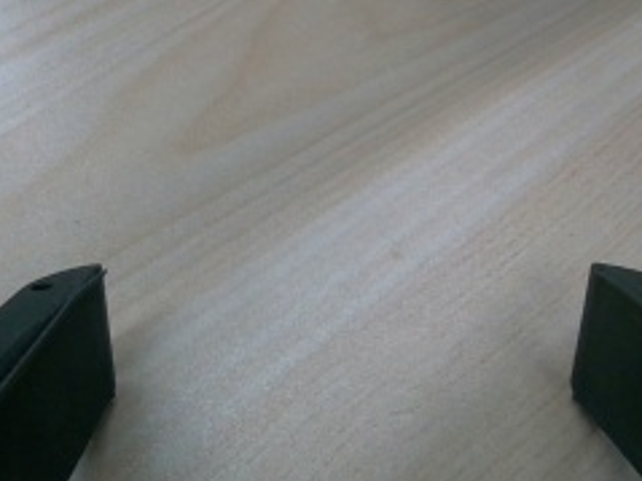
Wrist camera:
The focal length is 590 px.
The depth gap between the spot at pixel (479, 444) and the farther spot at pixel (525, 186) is 30 millimeters.
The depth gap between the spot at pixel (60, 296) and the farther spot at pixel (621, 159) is 60 millimeters.
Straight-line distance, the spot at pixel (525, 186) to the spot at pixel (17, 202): 109 millimeters.
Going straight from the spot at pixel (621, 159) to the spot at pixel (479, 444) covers 76 millimeters.
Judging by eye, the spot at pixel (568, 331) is 112 millimeters from the camera.
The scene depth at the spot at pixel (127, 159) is 129 millimeters.
